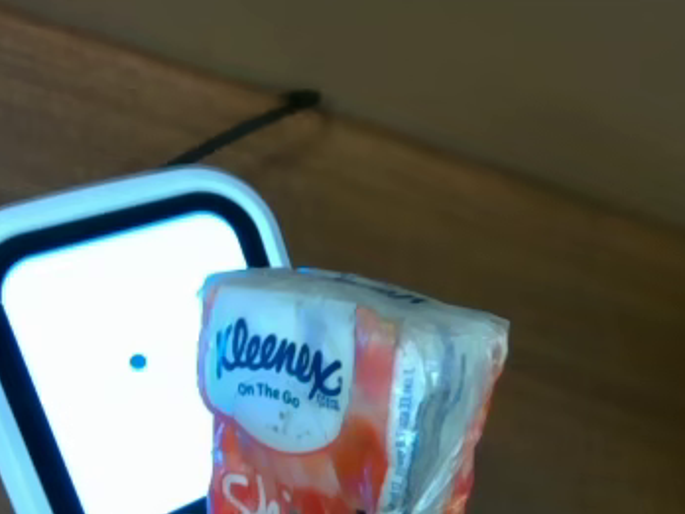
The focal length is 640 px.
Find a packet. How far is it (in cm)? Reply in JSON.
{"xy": [351, 367], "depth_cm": 9.1}
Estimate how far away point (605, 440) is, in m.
0.31
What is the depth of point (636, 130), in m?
0.31
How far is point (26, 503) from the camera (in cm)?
15.4
